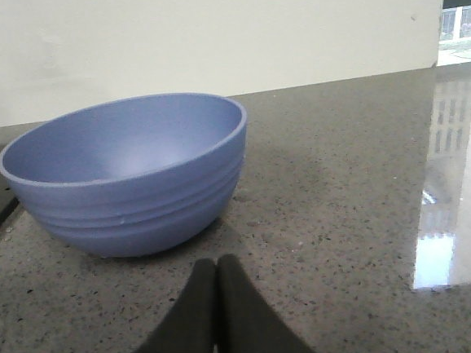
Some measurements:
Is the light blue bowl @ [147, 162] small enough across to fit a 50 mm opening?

No.

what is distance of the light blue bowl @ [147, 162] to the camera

Around 32.0 cm.

